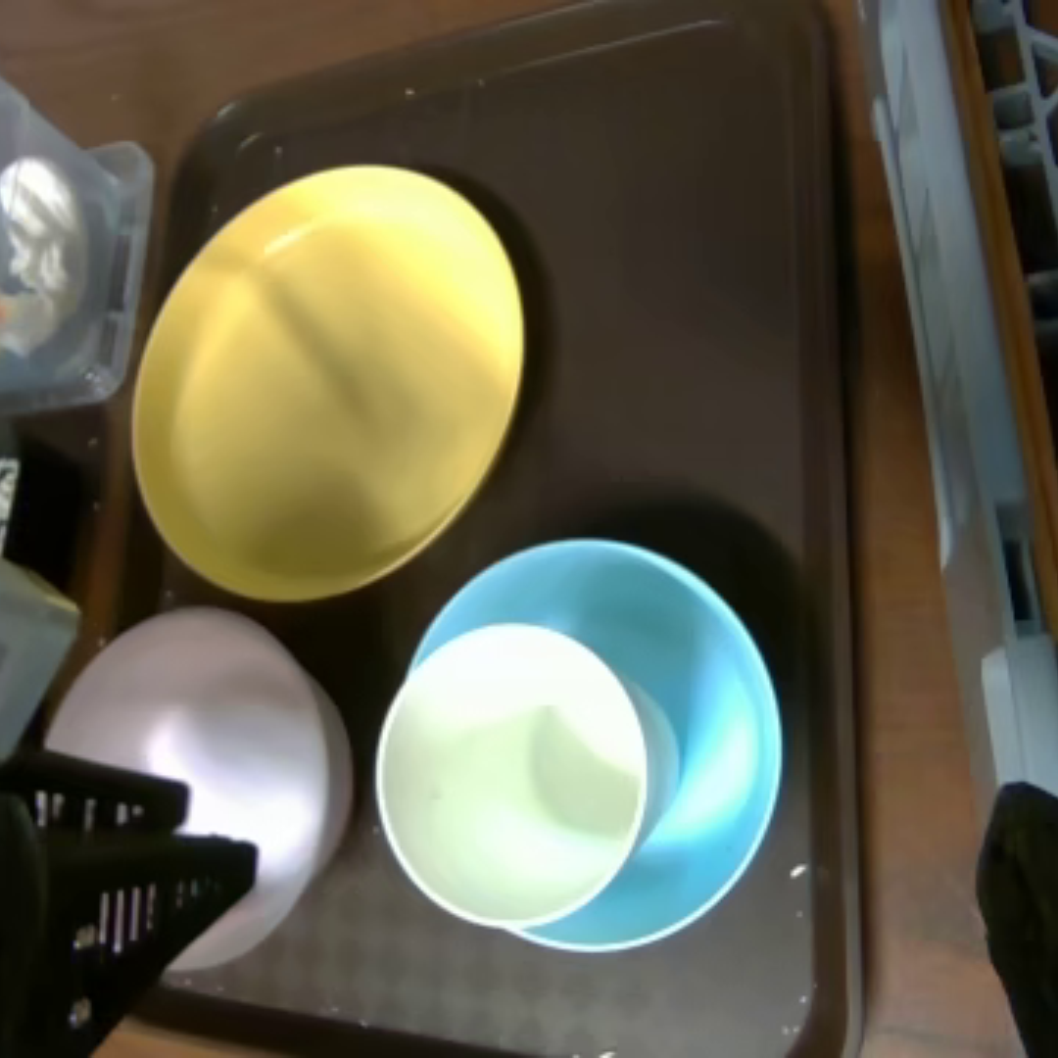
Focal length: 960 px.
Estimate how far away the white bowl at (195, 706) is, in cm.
36.6
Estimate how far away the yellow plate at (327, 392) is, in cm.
38.8
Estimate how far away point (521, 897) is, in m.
0.246
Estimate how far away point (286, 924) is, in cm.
36.0
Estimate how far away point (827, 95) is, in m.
0.340
